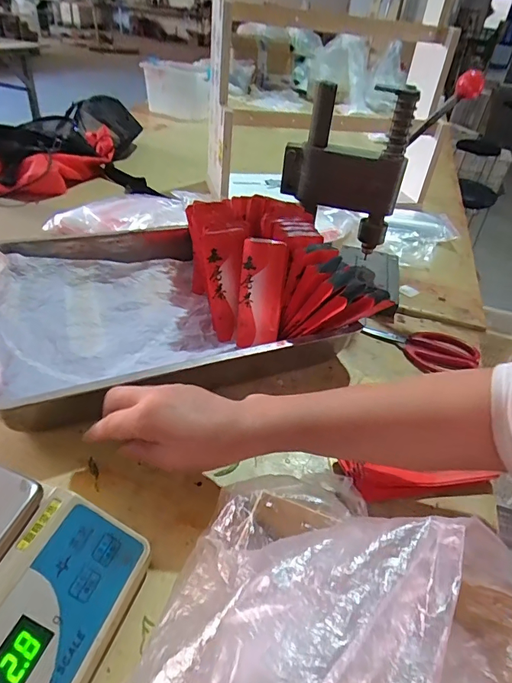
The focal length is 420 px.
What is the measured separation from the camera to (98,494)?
1.294 ft

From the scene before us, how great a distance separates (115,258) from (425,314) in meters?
0.514

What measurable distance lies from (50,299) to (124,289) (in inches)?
4.00

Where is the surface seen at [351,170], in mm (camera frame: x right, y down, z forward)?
(149, -266, 660)

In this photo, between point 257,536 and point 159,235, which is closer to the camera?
point 257,536

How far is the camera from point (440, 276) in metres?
0.817

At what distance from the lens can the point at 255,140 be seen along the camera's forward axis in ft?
3.660

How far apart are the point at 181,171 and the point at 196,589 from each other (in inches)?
58.88

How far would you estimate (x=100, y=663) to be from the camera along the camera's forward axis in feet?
0.933

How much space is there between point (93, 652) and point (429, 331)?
579mm

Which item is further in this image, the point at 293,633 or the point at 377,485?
the point at 377,485

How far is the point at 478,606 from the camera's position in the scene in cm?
29.7

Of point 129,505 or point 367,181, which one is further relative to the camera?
point 367,181

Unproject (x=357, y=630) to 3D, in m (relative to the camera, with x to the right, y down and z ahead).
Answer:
(0.047, 0.133, 0.195)

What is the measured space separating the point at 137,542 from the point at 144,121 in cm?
163.4

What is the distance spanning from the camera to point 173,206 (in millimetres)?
817

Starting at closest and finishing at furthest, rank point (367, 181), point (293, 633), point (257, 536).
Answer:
point (293, 633) → point (257, 536) → point (367, 181)

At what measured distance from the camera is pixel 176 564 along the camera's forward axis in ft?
1.159

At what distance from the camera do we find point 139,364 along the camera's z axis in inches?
20.38

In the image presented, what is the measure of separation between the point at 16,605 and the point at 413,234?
0.926 m

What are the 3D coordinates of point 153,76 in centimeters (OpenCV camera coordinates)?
(-39.1, -100.6, 161.2)

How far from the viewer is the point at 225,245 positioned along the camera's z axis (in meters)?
0.532

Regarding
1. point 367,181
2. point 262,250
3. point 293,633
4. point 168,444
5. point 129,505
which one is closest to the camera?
point 293,633
